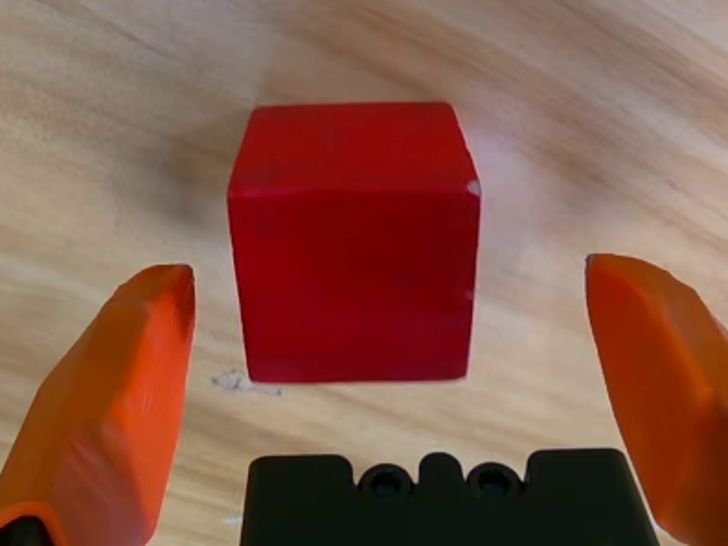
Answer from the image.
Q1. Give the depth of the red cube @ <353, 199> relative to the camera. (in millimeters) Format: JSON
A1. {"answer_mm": 113}

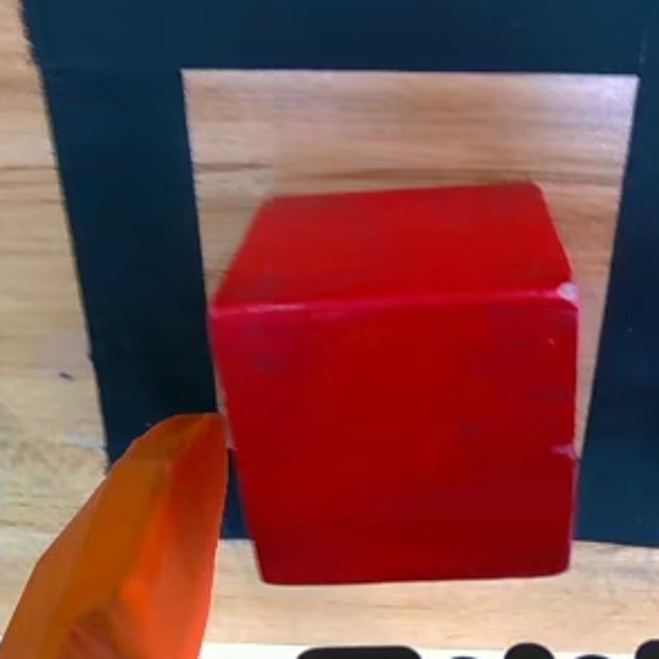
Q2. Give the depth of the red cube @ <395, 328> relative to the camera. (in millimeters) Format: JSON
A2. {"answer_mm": 95}

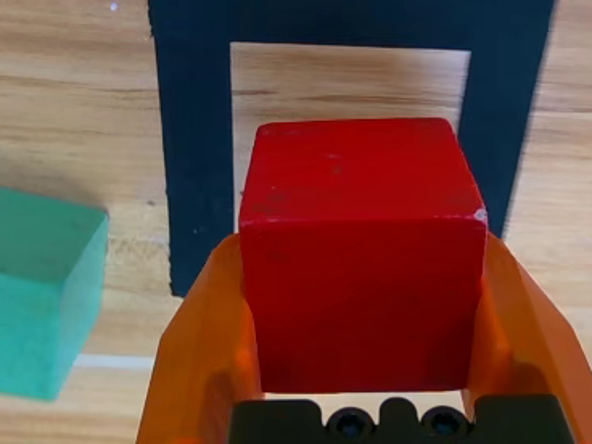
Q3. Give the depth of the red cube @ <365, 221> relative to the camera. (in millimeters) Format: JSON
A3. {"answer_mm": 100}

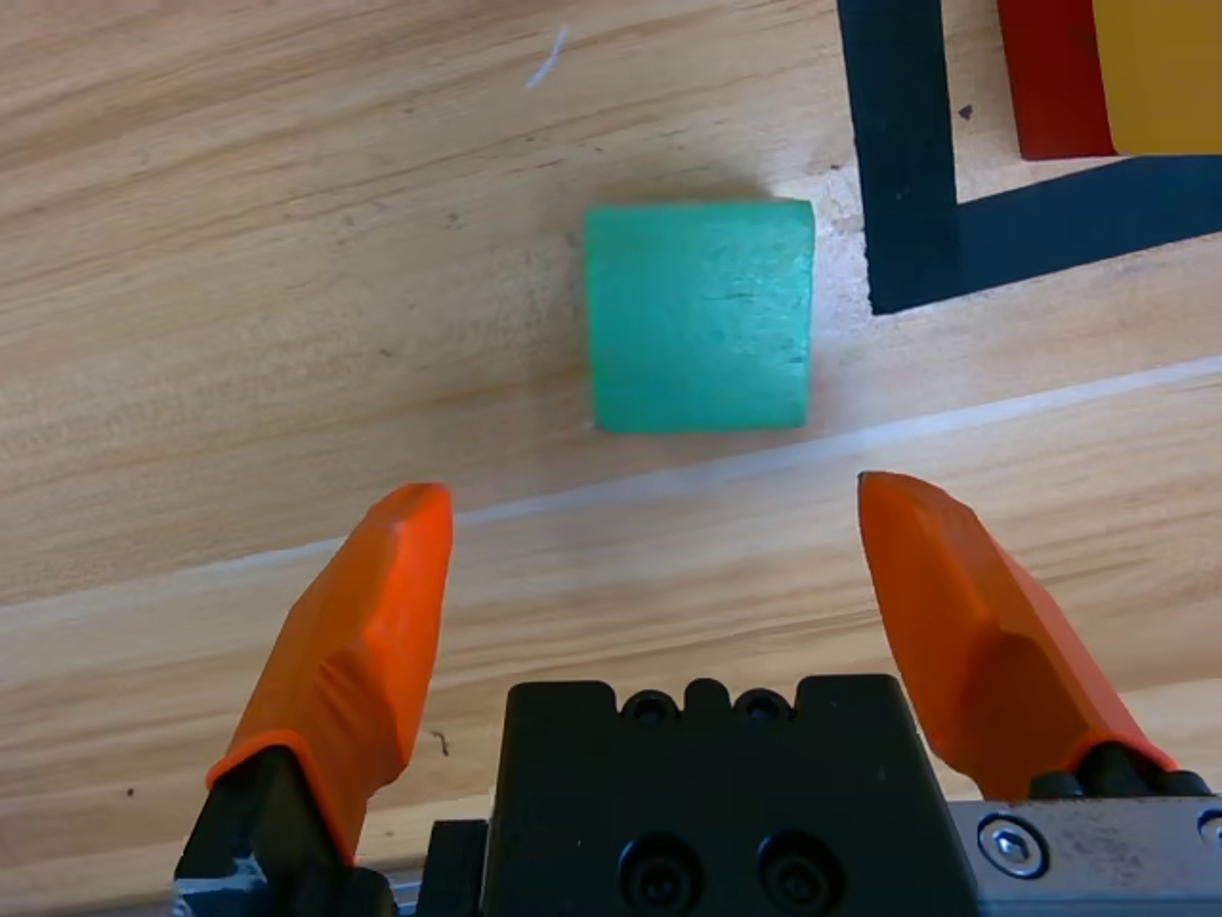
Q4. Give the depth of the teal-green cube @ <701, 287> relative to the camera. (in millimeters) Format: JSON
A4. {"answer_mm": 131}

